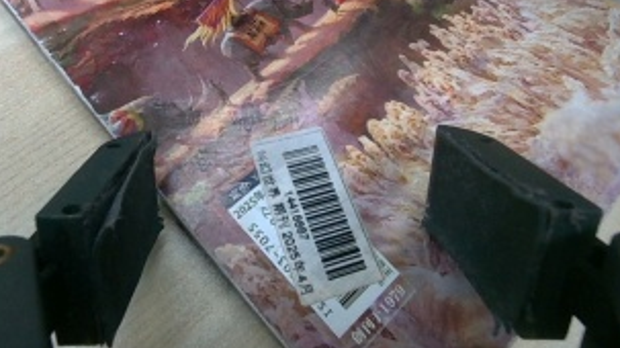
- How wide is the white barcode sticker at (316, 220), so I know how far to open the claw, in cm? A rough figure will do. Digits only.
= 2
